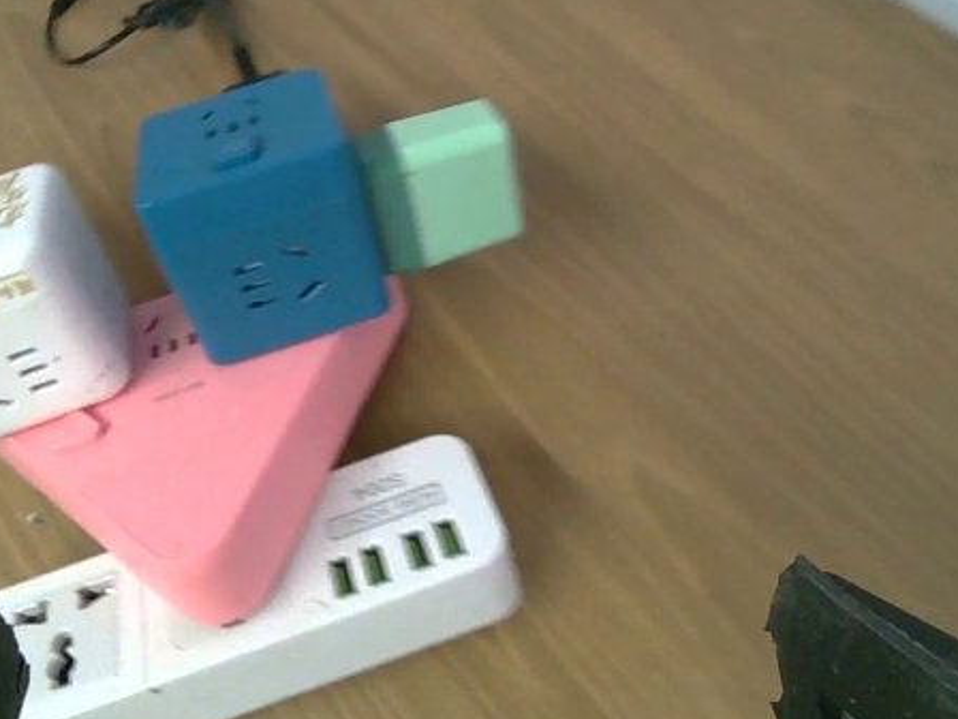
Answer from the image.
If a level laser beam moves downward across the image from its top, which of the blue cube near (249, 193) or the white power strip does it cross first?

the blue cube

With sorted(objs, key=lambda o: -o.x), would the blue cube near (249, 193) appear before or after a detection at the image's centre column?

after

If the green plug started tipping sideways toward the blue cube near (249, 193), which side of the green plug, right or left as the camera sees it, would need a brace?

left

